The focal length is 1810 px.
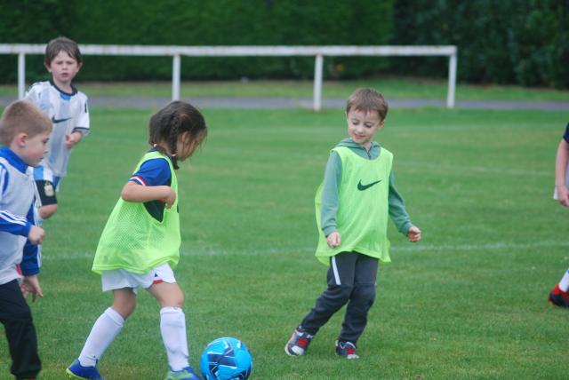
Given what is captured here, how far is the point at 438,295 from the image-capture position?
14609 millimetres

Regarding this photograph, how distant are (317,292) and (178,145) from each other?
5043mm

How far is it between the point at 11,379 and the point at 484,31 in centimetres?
4845

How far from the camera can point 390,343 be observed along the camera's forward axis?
39.7 feet

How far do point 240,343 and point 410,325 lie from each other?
102 inches

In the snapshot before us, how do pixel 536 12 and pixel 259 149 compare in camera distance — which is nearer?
pixel 259 149

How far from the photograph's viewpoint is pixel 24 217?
9492 mm

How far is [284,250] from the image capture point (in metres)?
17.6

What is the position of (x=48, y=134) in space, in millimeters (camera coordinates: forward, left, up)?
(9406, 1228, 289)

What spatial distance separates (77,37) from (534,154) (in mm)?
24112

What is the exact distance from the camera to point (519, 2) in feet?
181

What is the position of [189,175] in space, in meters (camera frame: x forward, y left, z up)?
(27.27, 1.43, 0.22)

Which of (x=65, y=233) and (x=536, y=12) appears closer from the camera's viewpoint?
(x=65, y=233)

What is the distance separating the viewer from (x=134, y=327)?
1258 centimetres

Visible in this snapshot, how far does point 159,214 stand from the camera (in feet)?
32.3

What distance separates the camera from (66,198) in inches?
896

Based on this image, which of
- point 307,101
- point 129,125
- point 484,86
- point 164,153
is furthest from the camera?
point 484,86

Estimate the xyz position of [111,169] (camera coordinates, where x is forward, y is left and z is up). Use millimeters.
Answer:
(27609, 2641, 319)

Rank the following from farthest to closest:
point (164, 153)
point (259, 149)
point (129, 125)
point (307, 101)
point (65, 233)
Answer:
point (307, 101), point (129, 125), point (259, 149), point (65, 233), point (164, 153)

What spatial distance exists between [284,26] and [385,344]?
47.9 metres

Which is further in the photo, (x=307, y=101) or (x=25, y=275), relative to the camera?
(x=307, y=101)

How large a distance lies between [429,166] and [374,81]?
3241 centimetres

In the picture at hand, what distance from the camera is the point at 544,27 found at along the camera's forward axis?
5381 cm
